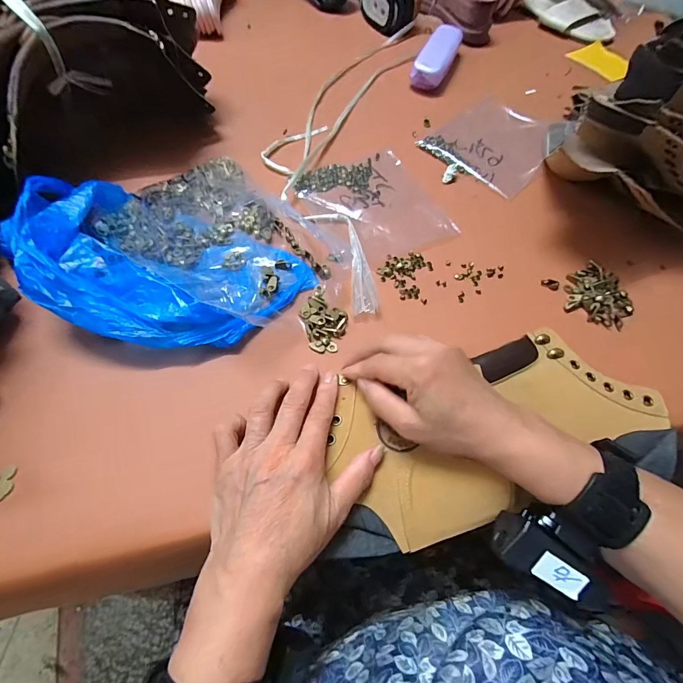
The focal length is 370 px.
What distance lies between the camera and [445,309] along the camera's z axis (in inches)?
14.28

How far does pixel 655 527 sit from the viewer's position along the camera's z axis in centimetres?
22.0

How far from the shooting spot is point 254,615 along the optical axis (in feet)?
0.67

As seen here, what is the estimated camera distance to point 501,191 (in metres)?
0.44

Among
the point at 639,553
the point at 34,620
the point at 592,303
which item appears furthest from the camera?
the point at 34,620

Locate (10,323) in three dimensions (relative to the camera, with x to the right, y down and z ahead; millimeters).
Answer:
(-290, -15, 327)

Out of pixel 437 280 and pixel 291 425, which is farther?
pixel 437 280

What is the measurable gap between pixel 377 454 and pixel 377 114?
0.45 m

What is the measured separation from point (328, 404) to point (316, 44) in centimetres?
75.9

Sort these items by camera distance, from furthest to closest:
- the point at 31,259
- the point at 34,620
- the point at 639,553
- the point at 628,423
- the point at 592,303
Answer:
the point at 34,620 → the point at 592,303 → the point at 628,423 → the point at 31,259 → the point at 639,553

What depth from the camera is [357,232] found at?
39.4cm

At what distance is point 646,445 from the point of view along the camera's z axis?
1.008ft

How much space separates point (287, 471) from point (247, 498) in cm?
3.0

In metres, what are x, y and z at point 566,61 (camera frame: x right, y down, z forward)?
(0.355, -0.442, 0.588)

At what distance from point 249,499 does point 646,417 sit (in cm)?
32.9

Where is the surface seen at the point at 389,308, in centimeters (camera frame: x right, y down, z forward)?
(4.6, -3.2, 35.5)

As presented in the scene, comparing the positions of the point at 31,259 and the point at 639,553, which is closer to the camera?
the point at 639,553

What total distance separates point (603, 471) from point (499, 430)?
6.6 centimetres

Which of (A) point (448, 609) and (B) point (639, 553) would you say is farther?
(A) point (448, 609)

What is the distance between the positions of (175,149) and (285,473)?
439 millimetres

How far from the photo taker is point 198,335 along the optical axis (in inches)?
12.02

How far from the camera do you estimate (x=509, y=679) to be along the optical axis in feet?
0.70

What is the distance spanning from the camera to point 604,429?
1.019 ft
